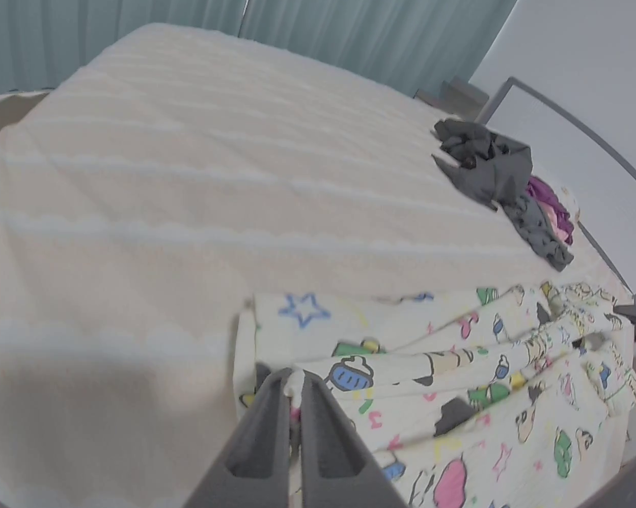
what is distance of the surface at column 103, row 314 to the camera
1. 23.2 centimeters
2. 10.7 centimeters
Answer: 2.
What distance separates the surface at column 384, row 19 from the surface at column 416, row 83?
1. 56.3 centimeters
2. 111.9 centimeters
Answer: 1.
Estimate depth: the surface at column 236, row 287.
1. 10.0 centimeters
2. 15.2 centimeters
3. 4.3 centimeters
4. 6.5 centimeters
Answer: 2.
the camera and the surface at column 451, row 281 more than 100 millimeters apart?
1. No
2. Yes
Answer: 2.
